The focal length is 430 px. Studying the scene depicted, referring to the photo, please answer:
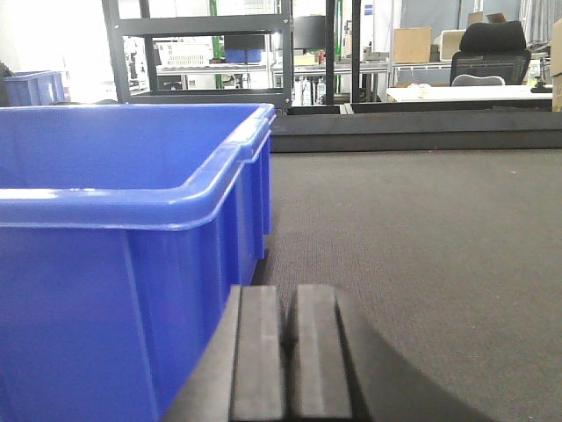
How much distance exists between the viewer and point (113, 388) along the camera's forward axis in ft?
0.82

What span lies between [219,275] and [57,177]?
37.9 cm

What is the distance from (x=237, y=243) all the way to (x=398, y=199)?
0.42 metres

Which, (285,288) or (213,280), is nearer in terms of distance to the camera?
(213,280)

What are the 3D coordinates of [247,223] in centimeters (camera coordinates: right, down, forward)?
(-2.9, 2.3, 37.0)

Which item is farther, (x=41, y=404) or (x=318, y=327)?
(x=41, y=404)

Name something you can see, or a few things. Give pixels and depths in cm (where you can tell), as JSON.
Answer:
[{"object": "conveyor", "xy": [421, 236], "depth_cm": 53.4}, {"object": "office chair", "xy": [490, 53]}, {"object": "blue bin", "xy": [122, 254], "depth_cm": 21.3}]

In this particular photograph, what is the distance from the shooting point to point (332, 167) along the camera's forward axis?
0.86 metres

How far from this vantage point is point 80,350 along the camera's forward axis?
0.788 feet

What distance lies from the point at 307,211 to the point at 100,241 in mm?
444

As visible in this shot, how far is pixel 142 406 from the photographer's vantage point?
254 mm

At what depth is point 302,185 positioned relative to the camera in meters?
0.76

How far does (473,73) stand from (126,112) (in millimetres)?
2777

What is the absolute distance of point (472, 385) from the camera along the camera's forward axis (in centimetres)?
30.3

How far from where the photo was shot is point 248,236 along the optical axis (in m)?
0.38

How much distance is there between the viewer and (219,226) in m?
0.26

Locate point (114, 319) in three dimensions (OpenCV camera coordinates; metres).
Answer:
(-0.088, 0.065, 0.230)

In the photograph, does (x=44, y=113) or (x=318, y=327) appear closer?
(x=318, y=327)
